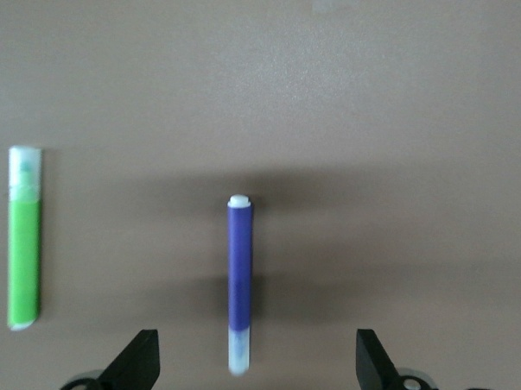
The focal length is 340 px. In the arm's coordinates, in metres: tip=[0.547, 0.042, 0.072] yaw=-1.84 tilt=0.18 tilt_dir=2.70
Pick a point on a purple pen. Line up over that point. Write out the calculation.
Purple pen: at (239, 286)
Going straight down, the gripper lands at: (267, 270)
Gap right in the picture ≈ -0.019 m
Gap up in the picture ≈ -0.008 m
Picture right, in the arm's axes = (cos(yaw), sin(yaw)) = (cos(-1.84), sin(-1.84)) = (-0.266, -0.964)
Picture up, in the arm's axes = (-sin(yaw), cos(yaw)) = (0.964, -0.266)
Move = gap right × picture right + gap up × picture up = -0.019 × (-0.266, -0.964) + (-0.008) × (0.964, -0.266) = (-0.003, 0.020) m
Target = tip + move = (0.547, 0.042) + (-0.003, 0.020) = (0.544, 0.062) m
Distance to move = √((-0.003)² + 0.020²) = 0.02022 m
Lined up already (within 0.02 m)? 0.02022 ≥ 0.02, so no
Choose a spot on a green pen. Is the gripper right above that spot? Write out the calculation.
Green pen: at (25, 237)
Going straight down, the gripper lands at: (267, 270)
Gap right in the picture ≈ -0.166 m
Gap up in the picture ≈ 0.029 m
Picture right, in the arm's axes = (cos(yaw), sin(yaw)) = (cos(-1.84), sin(-1.84)) = (-0.266, -0.964)
Picture up, in the arm's axes = (-sin(yaw), cos(yaw)) = (0.964, -0.266)
Move = gap right × picture right + gap up × picture up = -0.166 × (-0.266, -0.964) + 0.029 × (0.964, -0.266) = (0.072, 0.152) m
Target = tip + move = (0.547, 0.042) + (0.072, 0.152) = (0.619, 0.194) m
Distance to move = √(0.072² + 0.152²) = 0.168 m
Lined up (within 0.02 m)? 0.168 ≥ 0.02, so no
